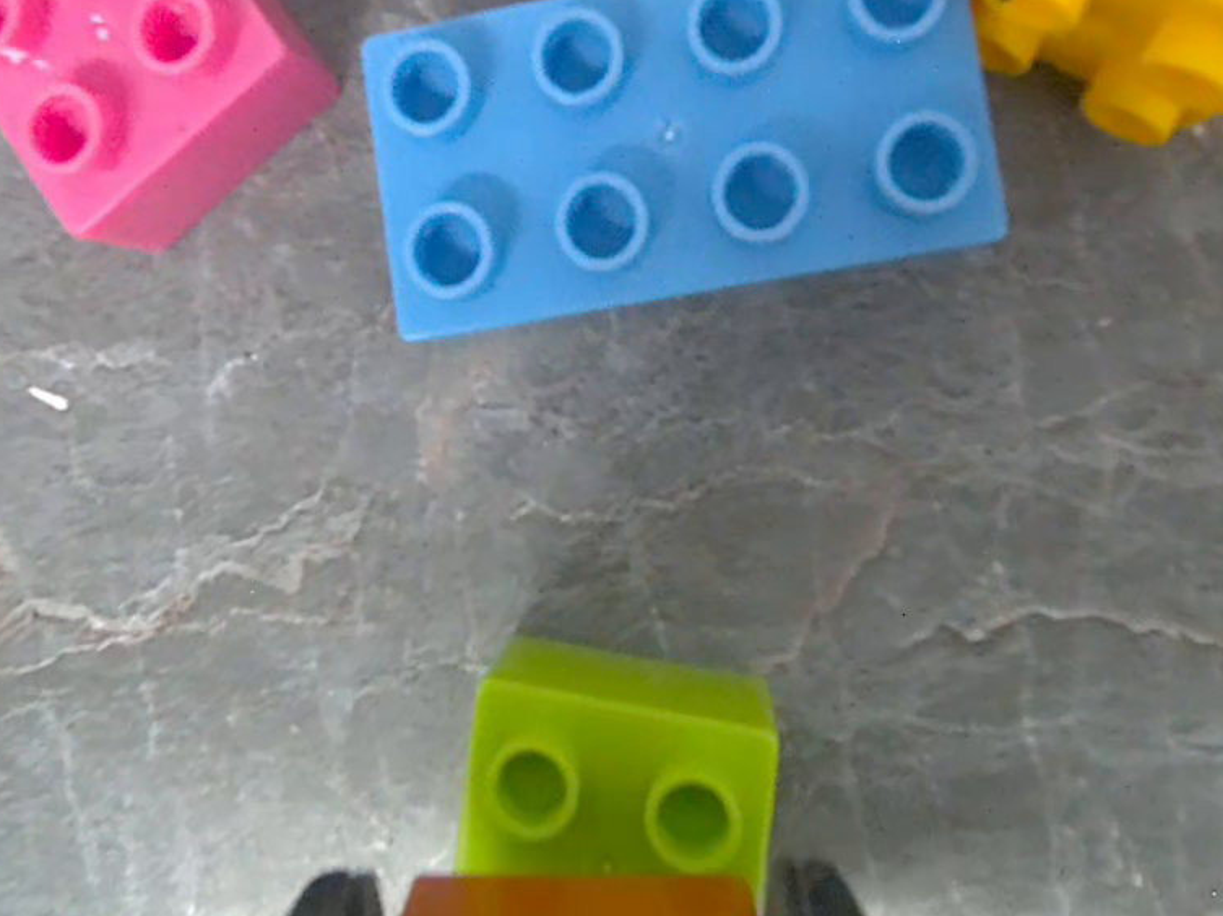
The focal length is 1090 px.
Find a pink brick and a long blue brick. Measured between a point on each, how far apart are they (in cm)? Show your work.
Pink brick: pixel (140, 67), depth ≈ 12.3 cm
Long blue brick: pixel (715, 127), depth ≈ 11.4 cm
Difference across the image ≈ 6.4 cm
Depth difference = 12.3 − 11.4 = 0.9 cm
Straight-line distance = √(difference across the image² + depth difference²) = √(6.4² + 0.9²) = 6.5 cm
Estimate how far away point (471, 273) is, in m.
0.117
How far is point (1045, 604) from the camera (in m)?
0.125
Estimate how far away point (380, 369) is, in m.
0.137
